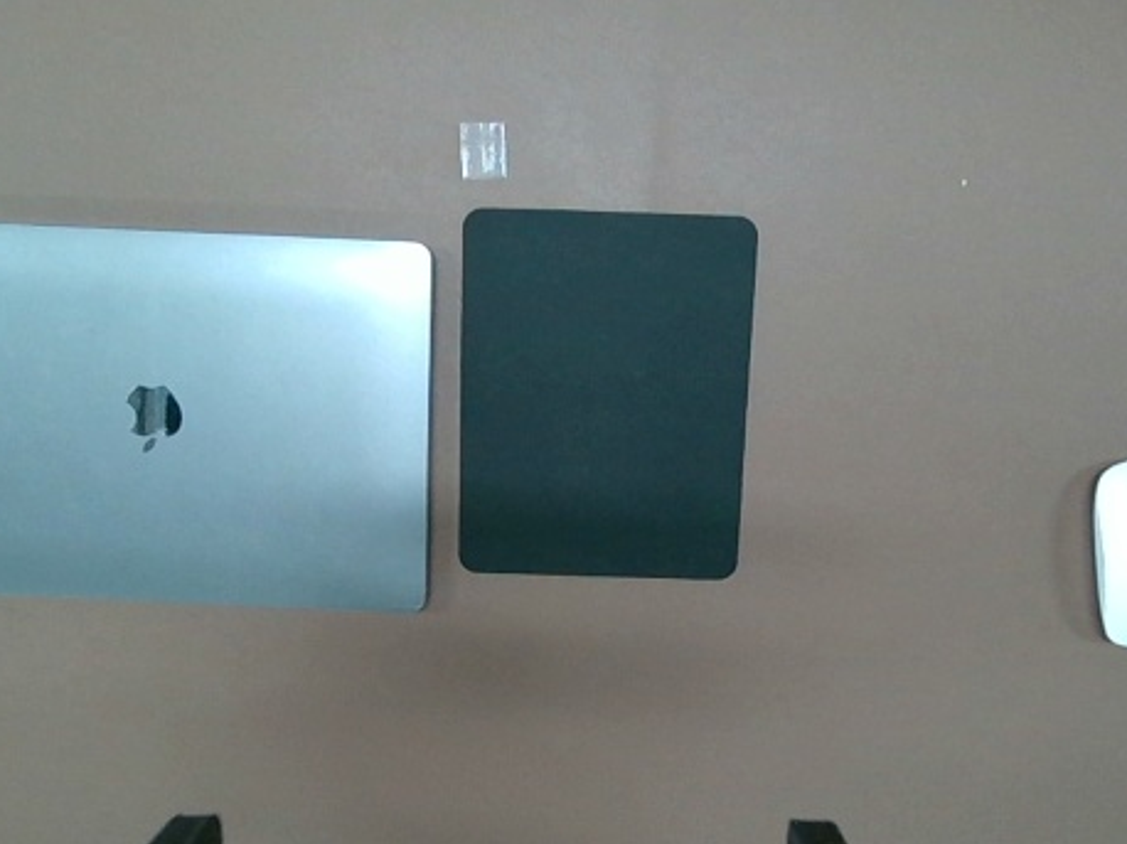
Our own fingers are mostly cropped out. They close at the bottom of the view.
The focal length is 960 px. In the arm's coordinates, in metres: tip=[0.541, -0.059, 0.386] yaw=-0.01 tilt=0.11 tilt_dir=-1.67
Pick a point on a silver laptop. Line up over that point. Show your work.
Silver laptop: pixel (141, 414)
Going straight down, the gripper lands at: (555, 451)
Error right in the picture ~ -0.232 m
Error up in the picture ~ 0.027 m
Picture right, in the arm's axes = (cos(yaw), sin(yaw)) = (cos(-0.01), sin(-0.01)) = (1.000, -0.010)
Picture up, in the arm's axes = (-sin(yaw), cos(yaw)) = (0.010, 1.000)
Move = error right * picture right + error up * picture up = -0.232 * (1.000, -0.010) + 0.027 * (0.010, 1.000) = (-0.232, 0.029) m
Goal = tip + move = (0.541, -0.059) + (-0.232, 0.029) = (0.309, -0.030) m
Length of the move = sqrt((-0.232)**2 + 0.029**2) = 0.234 m
Lined up before the move (within 0.02 m)? 0.234 >= 0.02, so no
